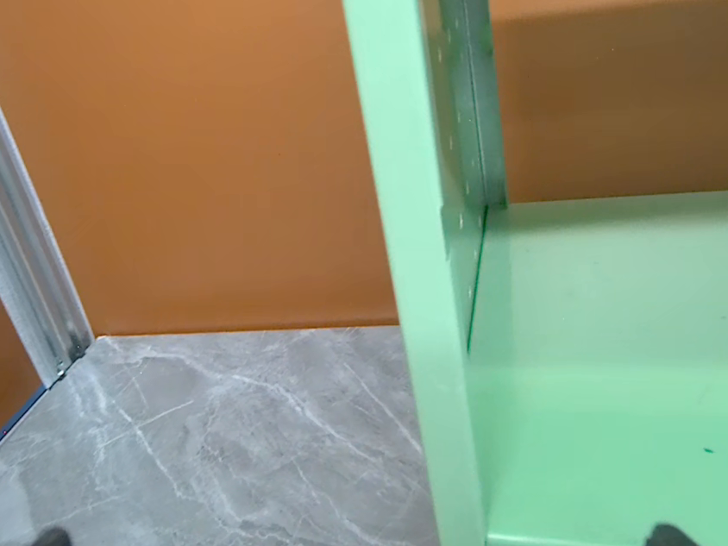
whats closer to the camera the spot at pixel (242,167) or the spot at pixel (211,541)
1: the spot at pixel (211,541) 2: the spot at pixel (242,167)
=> 1
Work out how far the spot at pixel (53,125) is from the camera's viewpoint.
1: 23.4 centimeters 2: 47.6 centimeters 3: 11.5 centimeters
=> 2
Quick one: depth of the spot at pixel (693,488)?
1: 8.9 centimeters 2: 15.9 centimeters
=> 2
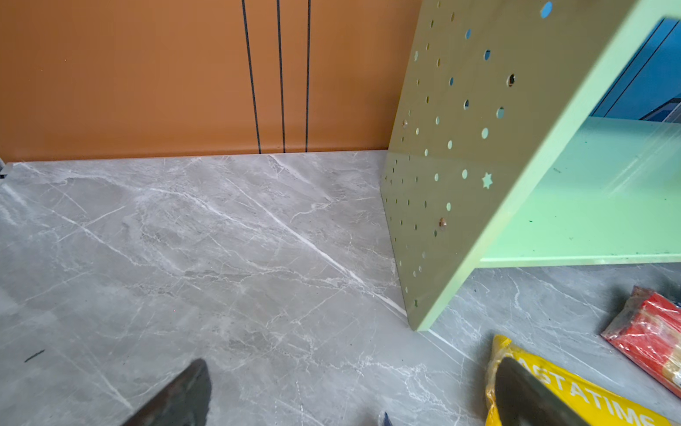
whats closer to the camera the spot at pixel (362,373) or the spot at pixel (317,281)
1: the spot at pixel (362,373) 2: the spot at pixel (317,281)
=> 1
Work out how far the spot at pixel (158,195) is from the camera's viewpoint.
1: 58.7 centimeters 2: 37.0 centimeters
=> 2
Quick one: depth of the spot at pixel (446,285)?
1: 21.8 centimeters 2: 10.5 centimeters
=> 1
